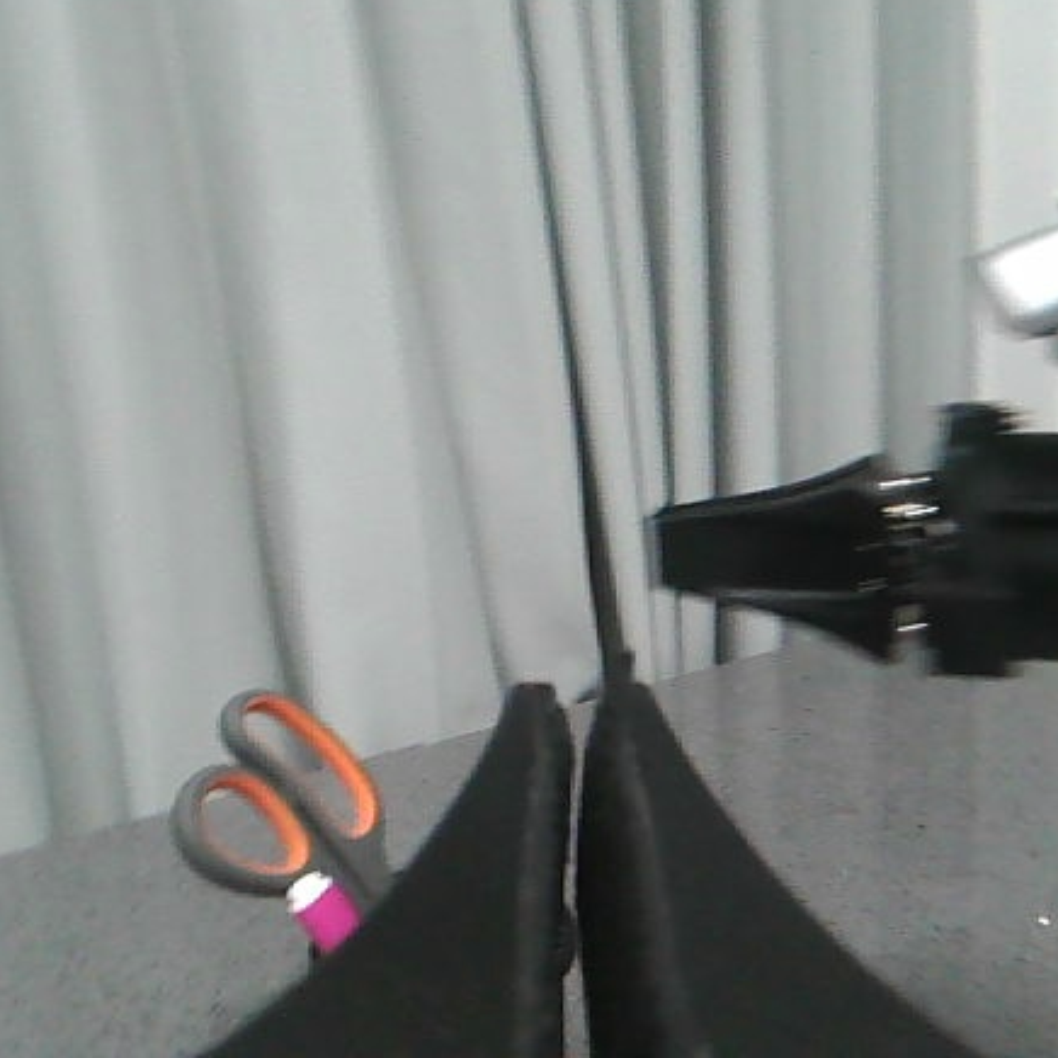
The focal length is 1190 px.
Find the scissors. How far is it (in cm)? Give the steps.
Location: (316, 845)
Edges: (209, 767), (384, 860)
Apparent span = √((384 - 209)² + (860 - 767)²) = 198 px
Actual span ≈ 7.1 cm
Depth = focal length × actual span / apparent span = 1190 × 7.1 / 198 = 42.7 cm
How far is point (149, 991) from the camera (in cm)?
52.5
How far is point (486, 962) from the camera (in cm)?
6.5
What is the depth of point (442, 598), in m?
0.77
